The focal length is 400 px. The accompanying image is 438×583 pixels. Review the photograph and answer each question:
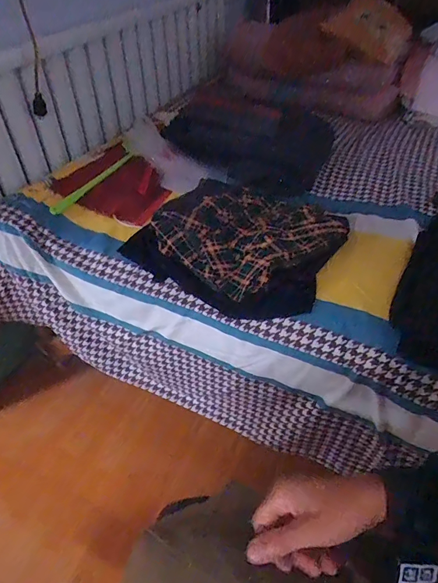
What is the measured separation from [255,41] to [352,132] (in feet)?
1.776

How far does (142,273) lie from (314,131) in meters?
0.994

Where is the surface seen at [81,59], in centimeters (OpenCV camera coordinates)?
(-37.4, -63.3, 109.1)

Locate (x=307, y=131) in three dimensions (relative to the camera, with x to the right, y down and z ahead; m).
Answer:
(0.337, -0.606, 1.517)

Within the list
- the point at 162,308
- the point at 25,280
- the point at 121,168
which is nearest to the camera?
the point at 162,308

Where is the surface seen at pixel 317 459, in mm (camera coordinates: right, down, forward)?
(224, 384, 914)

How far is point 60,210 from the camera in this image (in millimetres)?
938

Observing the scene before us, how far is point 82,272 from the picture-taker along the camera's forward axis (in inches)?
34.59

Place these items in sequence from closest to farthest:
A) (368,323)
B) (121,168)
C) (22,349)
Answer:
(368,323) → (121,168) → (22,349)

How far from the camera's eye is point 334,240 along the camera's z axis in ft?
2.701

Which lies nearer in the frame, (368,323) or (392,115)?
(368,323)

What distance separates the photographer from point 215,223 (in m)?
0.855

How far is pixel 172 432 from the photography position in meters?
1.213

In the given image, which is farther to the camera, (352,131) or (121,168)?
(352,131)

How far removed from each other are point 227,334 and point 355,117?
43.95 inches

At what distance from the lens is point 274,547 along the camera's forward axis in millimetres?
376

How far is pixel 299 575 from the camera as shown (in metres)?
0.379

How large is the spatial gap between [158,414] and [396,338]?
77.8 centimetres

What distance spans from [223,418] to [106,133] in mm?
945

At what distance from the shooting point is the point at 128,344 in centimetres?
92.4

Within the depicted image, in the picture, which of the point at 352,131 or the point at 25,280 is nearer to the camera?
the point at 25,280

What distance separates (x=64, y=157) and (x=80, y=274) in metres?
0.460

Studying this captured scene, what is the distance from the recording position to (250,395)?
877mm
